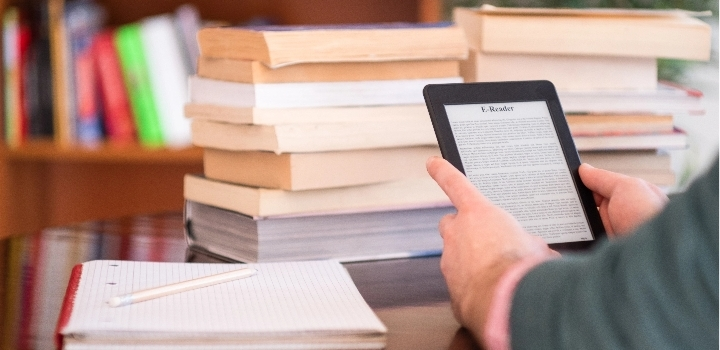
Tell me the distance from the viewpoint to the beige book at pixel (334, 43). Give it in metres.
1.22
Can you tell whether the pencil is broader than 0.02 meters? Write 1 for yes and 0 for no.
0
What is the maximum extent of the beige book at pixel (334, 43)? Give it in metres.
0.25
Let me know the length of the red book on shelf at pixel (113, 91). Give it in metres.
0.18
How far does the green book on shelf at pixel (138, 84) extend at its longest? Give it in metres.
0.20
